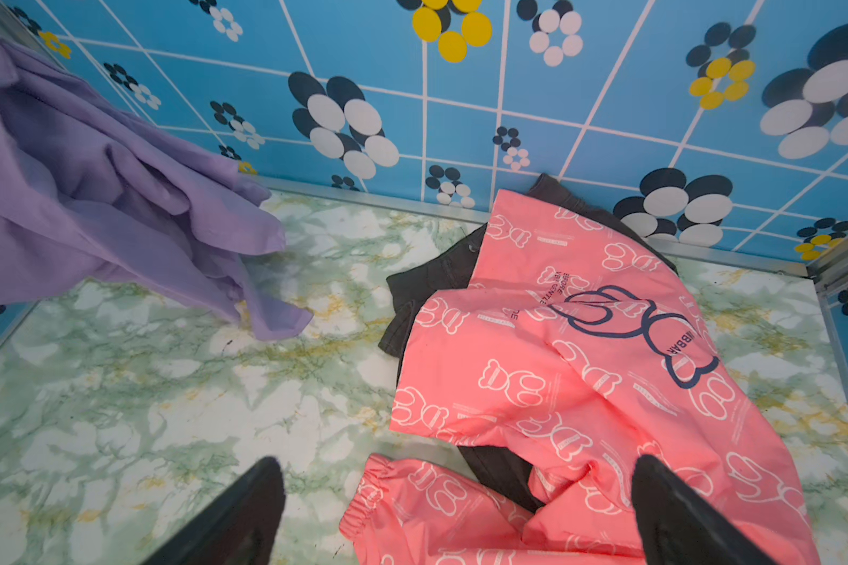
The pink garment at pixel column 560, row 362 is on the left or the right of the end effector?
=> right
The pink garment: still ahead of the fingertips after they advance 20 inches in the direction they face? Return a boolean.
=> False
Give the lateral move that would center the gripper on the cloth at pixel column 499, row 467. [inches]
=> right by 2.1
